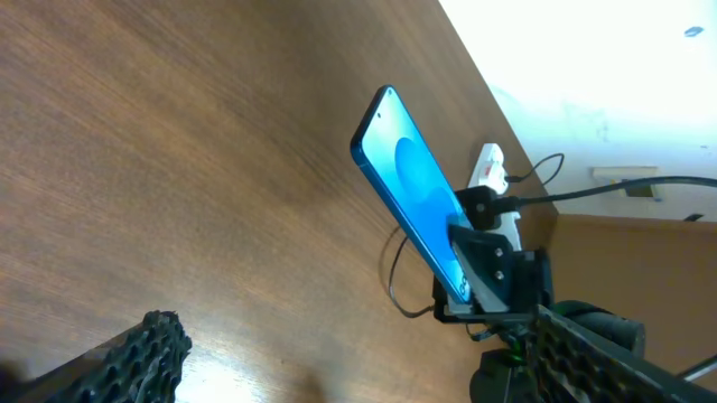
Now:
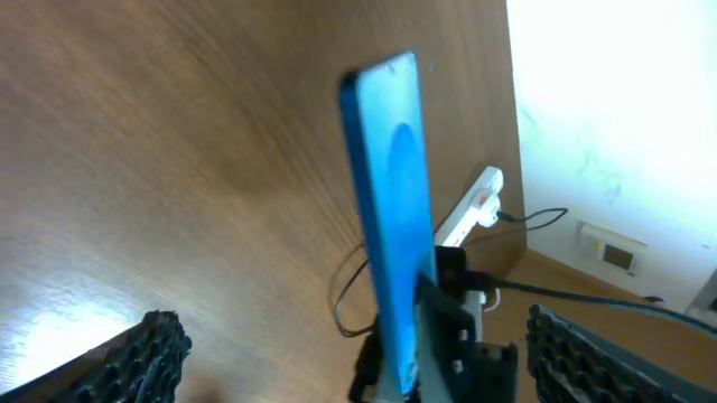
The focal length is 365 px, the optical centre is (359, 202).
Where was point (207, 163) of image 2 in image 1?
[260, 185]
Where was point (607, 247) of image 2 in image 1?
[625, 183]
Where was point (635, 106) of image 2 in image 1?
[580, 51]
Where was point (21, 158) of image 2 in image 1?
[150, 202]
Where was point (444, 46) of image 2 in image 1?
[407, 58]
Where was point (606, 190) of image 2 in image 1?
[596, 130]
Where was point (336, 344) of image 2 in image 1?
[402, 325]
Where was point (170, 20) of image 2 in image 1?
[215, 93]
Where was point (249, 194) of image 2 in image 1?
[294, 202]
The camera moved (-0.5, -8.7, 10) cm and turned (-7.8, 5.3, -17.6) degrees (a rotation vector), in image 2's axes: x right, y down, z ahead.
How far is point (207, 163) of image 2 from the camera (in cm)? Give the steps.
Match in image 1: (260, 185)
Lens distortion: small
Corrected for the turn = (260, 185) rotated by (7.8, -5.3, 17.6) degrees = (239, 98)
Disparity in y = 98 - 163 = -65 px
Pixels from centre = 98 - 202 = -104 px
Depth = (focal length * move down - pixels from centre * move ahead) / disparity = (365 * (-8.7) - (-104) * 10) / (-65) = (-3175.5 - (-1040)) / (-65) = -2135.5 / (-65) = 32.9 cm
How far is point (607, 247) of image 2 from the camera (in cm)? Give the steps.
Match in image 1: (625, 183)
Lens distortion: small
Corrected for the turn = (625, 183) rotated by (7.8, -5.3, 17.6) degrees = (578, 208)
Disparity in y = 208 - 247 = -39 px
Pixels from centre = 208 - 202 = 6 px
Depth = (focal length * move down - pixels from centre * move ahead) / disparity = (365 * (-8.7) - 6 * 10) / (-39) = (-3175.5 - 60) / (-39) = -3235.5 / (-39) = 83.0 cm
